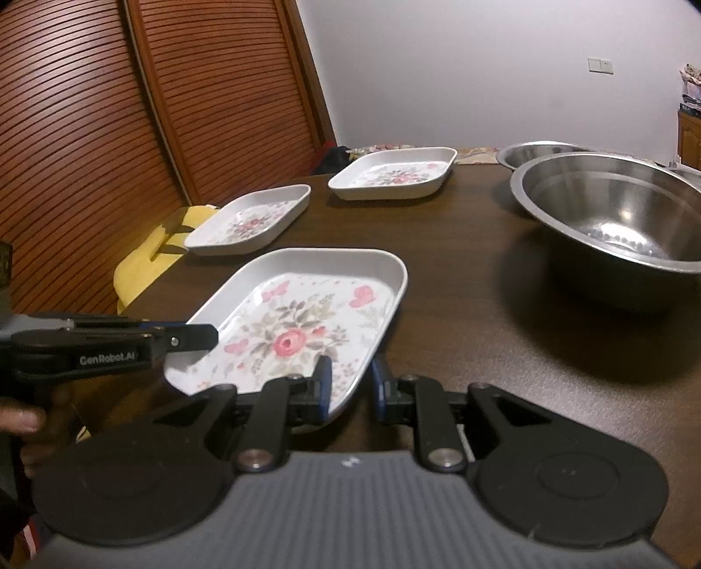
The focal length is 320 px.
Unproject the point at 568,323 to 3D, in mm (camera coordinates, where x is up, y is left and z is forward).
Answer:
(-20, -121, 153)

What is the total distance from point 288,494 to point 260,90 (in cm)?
124.5

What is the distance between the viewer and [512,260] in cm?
21.1

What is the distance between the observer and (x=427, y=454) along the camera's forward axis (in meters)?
0.058

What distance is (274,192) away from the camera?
424 millimetres

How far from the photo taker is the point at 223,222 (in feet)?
1.347

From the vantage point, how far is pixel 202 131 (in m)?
0.816

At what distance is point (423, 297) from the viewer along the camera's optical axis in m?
0.203

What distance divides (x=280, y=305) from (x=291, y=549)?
175mm

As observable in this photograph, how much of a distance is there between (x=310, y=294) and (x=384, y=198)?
0.611 ft

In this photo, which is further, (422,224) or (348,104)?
(348,104)

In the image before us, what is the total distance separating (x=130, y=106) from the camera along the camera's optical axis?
24.20 inches

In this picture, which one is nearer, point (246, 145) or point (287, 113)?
point (246, 145)

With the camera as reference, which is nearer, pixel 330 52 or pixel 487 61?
pixel 487 61

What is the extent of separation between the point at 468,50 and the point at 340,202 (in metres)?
1.855

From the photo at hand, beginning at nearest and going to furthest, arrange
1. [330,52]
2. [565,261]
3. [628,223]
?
[565,261], [628,223], [330,52]

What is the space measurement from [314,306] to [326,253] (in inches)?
1.44

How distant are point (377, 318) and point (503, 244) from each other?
0.127 metres

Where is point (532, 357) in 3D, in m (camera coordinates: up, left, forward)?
(-0.035, -0.091, 0.144)

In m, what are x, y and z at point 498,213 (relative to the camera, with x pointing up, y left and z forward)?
(0.067, -0.130, 0.268)

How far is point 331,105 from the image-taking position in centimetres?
211.3

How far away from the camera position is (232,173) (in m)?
0.951

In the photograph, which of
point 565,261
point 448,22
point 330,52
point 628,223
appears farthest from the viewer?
point 330,52
